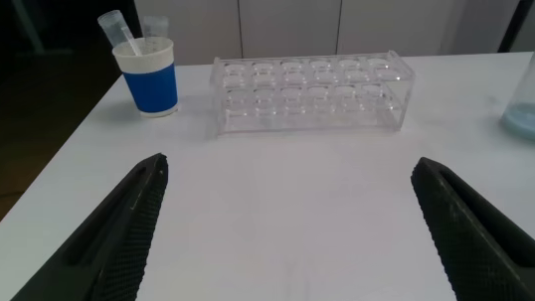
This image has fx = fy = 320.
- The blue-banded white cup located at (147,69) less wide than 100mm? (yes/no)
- Yes
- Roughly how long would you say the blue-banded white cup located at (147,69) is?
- 105mm
